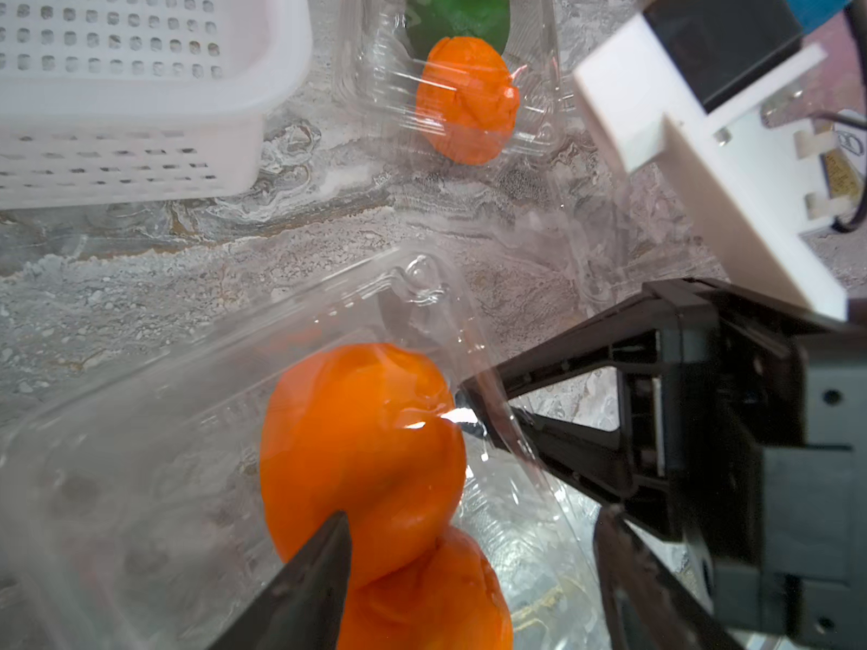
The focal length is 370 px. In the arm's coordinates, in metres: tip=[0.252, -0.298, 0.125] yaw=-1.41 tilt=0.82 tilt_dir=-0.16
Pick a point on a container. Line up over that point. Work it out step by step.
Container: pixel (125, 511)
Spot straight below the gripper: (451, 509)
Gap right in the image ≈ -0.126 m
Gap up in the image ≈ -0.008 m
Image right, in the arm's axes = (cos(yaw), sin(yaw)) = (cos(-1.41), sin(-1.41)) = (0.160, -0.987)
Image up, in the arm's axes = (-sin(yaw), cos(yaw)) = (0.987, 0.160)
Move = gap right * image right + gap up * image up = -0.126 * (0.160, -0.987) + (-0.008) * (0.987, 0.160) = (-0.028, 0.123) m
New position = tip + move = (0.252, -0.298) + (-0.028, 0.123) = (0.224, -0.175) m
Length of the move = sqrt((-0.028)^2 + 0.123^2) = 0.126 m
Lined up before moving (within 0.02 m)? 0.126 >= 0.02, so no
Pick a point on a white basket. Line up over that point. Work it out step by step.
White basket: pixel (115, 98)
Spot straight below the gripper: (451, 509)
Gap right in the image ≈ -0.105 m
Gap up in the image ≈ 0.108 m
Image right, in the arm's axes = (cos(yaw), sin(yaw)) = (cos(-1.41), sin(-1.41)) = (0.160, -0.987)
Image up, in the arm's axes = (-sin(yaw), cos(yaw)) = (0.987, 0.160)
Move = gap right * image right + gap up * image up = -0.105 * (0.160, -0.987) + 0.108 * (0.987, 0.160) = (0.090, 0.121) m
New position = tip + move = (0.252, -0.298) + (0.090, 0.121) = (0.342, -0.177) m
Length of the move = sqrt(0.090^2 + 0.121^2) = 0.151 m
Lined up before moving (within 0.02 m)? 0.151 >= 0.02, so no
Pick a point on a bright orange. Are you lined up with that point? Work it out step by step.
Bright orange: pixel (468, 98)
Spot straight below the gripper: (451, 509)
Gap right in the image ≈ 0.017 m
Gap up in the image ≈ 0.196 m
Image right, in the arm's axes = (cos(yaw), sin(yaw)) = (cos(-1.41), sin(-1.41)) = (0.160, -0.987)
Image up, in the arm's axes = (-sin(yaw), cos(yaw)) = (0.987, 0.160)
Move = gap right * image right + gap up * image up = 0.017 * (0.160, -0.987) + 0.196 * (0.987, 0.160) = (0.196, 0.015) m
New position = tip + move = (0.252, -0.298) + (0.196, 0.015) = (0.448, -0.283) m
Length of the move = sqrt(0.196^2 + 0.015^2) = 0.197 m
Lined up (within 0.02 m)? 0.197 >= 0.02, so no
